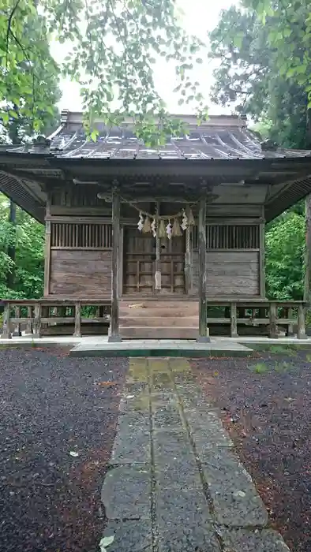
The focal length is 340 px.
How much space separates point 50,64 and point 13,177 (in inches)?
185

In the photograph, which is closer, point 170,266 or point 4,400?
point 4,400

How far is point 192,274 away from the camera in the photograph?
8.52 meters

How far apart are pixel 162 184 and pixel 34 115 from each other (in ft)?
12.3

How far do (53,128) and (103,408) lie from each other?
18608mm

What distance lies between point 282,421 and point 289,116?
12.1 meters

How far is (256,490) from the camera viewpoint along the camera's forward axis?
1915 millimetres

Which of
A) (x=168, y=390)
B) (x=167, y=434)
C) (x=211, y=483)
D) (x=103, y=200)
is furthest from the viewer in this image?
(x=103, y=200)

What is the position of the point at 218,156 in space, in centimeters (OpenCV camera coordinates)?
(126, -240, 691)

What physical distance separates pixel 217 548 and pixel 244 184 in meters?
7.37

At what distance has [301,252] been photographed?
50.5 feet

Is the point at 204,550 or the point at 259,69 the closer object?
the point at 204,550

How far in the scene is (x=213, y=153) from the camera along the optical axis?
7.46 meters

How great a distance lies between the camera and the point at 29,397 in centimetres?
389

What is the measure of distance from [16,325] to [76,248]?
290 cm

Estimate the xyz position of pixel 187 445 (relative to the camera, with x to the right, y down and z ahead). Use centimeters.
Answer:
(23, 124, 251)

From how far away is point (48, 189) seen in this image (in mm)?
8320

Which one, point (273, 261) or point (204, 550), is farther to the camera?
point (273, 261)

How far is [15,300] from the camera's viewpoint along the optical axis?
7.24m

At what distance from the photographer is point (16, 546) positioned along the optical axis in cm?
148

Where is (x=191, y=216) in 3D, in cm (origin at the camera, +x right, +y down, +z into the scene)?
(75, -125, 723)

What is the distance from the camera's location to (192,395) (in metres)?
3.83

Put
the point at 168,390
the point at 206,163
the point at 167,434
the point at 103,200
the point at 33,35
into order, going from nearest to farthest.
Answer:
the point at 167,434 < the point at 33,35 < the point at 168,390 < the point at 206,163 < the point at 103,200
